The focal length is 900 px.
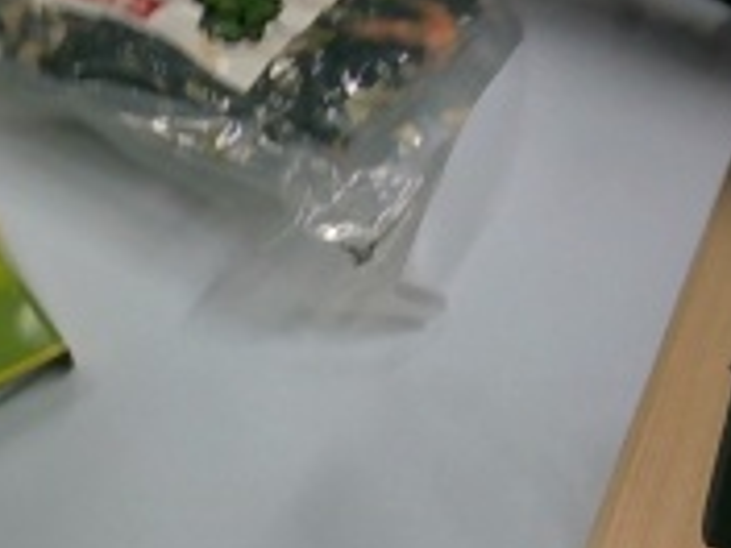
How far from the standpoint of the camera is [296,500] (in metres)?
0.188

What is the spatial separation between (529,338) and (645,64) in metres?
0.169

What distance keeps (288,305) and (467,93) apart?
0.301ft

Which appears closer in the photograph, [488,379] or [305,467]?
[305,467]

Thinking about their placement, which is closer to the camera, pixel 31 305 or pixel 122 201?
pixel 31 305

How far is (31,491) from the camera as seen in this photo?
0.551ft

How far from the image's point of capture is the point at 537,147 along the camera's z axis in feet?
1.014

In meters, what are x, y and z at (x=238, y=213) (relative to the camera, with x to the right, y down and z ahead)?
(-0.035, -0.016, 0.243)

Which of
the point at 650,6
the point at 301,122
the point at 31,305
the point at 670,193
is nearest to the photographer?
the point at 31,305

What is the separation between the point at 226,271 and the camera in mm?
226

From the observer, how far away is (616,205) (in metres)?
0.301

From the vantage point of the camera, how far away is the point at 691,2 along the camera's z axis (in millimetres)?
422

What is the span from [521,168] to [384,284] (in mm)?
78

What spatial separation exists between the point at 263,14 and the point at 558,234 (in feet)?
0.351

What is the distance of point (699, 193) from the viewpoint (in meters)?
0.321

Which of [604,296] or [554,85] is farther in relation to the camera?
[554,85]

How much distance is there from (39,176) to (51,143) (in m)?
0.014

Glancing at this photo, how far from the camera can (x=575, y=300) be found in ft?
0.863

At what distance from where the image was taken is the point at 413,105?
254mm

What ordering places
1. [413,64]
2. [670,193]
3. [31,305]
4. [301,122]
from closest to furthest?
[31,305]
[301,122]
[413,64]
[670,193]

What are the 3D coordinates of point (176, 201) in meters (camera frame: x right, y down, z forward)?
(-0.051, -0.019, 0.238)

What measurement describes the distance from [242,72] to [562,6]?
7.53 inches

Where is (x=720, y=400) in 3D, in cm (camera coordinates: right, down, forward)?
(10.2, 3.8, 28.5)
